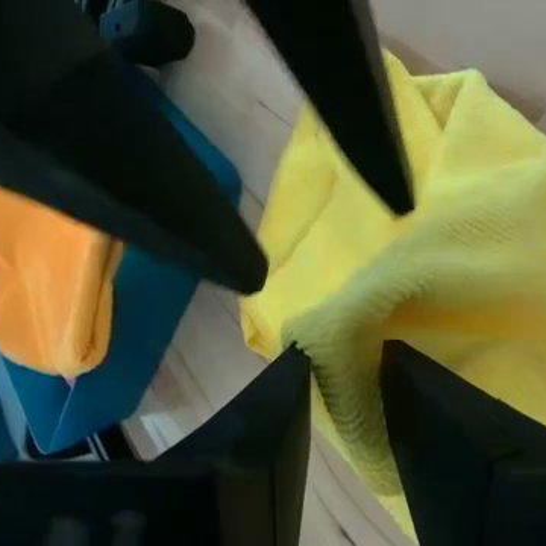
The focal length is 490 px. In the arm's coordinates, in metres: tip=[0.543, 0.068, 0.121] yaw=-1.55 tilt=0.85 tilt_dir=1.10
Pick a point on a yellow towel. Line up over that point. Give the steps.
Yellow towel: pixel (463, 279)
Spot straight below the gripper: (342, 364)
Offset right in the image: about 0.011 m
Offset up in the image: about 0.019 m
Image right, in the arm's axes = (cos(yaw), sin(yaw)) = (cos(-1.55), sin(-1.55)) = (0.021, -1.000)
Image up, in the arm's axes = (-sin(yaw), cos(yaw)) = (1.000, 0.021)
Move = offset right * image right + offset up * image up = 0.011 * (0.021, -1.000) + 0.019 * (1.000, 0.021) = (0.019, -0.011) m
Target = tip + move = (0.543, 0.068) + (0.019, -0.011) = (0.562, 0.057) m
Length of the move = sqrt(0.019^2 + (-0.011)^2) = 0.022 m
Already lined up (within 0.02 m)? 0.022 >= 0.02, so no
